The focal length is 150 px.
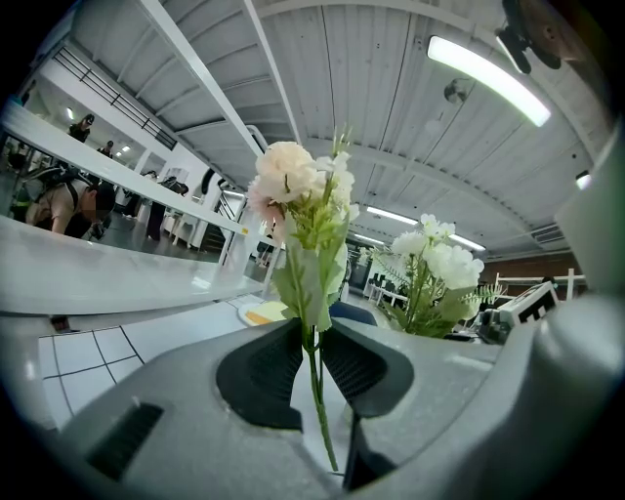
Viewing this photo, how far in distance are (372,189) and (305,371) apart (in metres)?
3.492

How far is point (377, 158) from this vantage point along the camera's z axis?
1.930 metres

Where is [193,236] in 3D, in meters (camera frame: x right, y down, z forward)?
(-2.906, -0.244, 3.054)

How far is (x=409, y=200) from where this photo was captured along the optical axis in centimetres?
286.8

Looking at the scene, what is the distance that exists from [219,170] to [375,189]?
3032mm

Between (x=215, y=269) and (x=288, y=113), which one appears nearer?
(x=288, y=113)

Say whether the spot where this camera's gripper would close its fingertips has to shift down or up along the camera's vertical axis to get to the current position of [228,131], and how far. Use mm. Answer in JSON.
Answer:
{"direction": "up", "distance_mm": 609}

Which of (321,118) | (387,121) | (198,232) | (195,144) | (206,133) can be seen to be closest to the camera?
(206,133)

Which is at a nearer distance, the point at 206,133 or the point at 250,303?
the point at 250,303

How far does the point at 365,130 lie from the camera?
169.7 centimetres

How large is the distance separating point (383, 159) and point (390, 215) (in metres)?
1.471

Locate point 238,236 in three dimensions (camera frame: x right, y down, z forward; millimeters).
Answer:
(-820, -111, 1547)

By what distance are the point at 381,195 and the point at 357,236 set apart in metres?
1.445

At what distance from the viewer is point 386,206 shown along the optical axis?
348.7 cm

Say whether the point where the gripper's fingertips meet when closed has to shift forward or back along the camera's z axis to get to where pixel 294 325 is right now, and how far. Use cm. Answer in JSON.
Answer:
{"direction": "back", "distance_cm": 2.1}

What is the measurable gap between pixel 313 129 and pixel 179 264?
2501mm

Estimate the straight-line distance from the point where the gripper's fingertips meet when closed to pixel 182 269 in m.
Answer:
1.166

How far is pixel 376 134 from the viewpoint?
169.5cm

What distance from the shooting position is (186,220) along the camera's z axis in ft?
9.481

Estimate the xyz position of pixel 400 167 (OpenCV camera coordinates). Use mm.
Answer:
(1333, -1194, 1864)

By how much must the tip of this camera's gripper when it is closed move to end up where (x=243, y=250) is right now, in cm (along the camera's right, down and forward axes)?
(-77.6, -1.1, 145.7)

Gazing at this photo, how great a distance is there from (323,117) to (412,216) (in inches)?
126.03

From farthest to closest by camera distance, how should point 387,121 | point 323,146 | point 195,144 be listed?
point 323,146 > point 387,121 > point 195,144

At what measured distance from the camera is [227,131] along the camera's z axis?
54.3 cm

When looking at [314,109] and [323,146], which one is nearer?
[314,109]

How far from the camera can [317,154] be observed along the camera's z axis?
8.330 feet

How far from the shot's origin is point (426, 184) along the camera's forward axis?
85.27 inches
